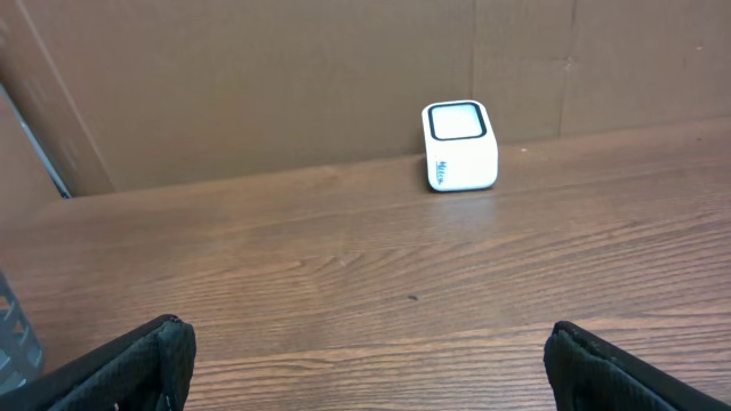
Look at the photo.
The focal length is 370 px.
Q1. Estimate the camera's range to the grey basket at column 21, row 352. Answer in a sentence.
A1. That's 0.238 m.

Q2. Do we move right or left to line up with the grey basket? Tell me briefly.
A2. Left.

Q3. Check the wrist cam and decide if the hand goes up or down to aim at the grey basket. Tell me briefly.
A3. Down, as the camera sees it.

